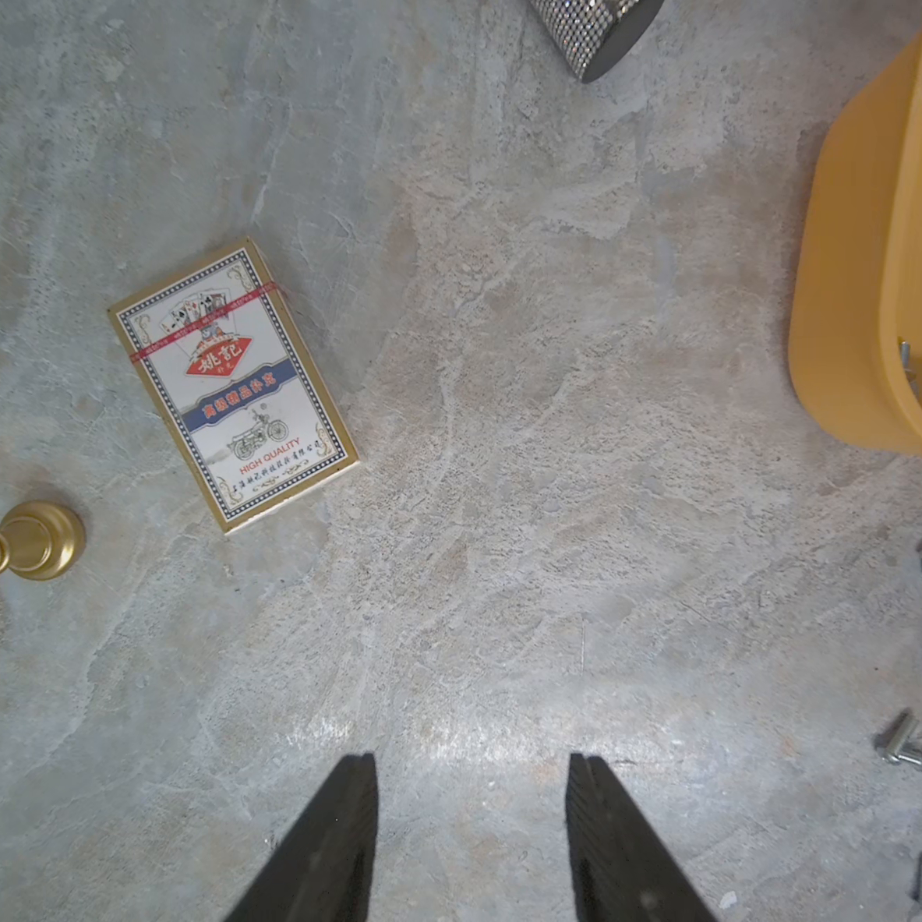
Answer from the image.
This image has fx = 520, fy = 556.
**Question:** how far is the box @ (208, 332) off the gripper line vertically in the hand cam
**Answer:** 4.4 centimeters up

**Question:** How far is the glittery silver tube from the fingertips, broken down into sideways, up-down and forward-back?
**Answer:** 4.1 centimeters right, then 13.7 centimeters up, then 16.6 centimeters forward

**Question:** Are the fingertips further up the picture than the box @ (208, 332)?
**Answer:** no

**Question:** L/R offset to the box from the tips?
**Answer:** 9.9 centimeters left

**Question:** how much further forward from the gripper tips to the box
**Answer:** about 12.8 centimeters

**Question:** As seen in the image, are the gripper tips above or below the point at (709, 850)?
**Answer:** above

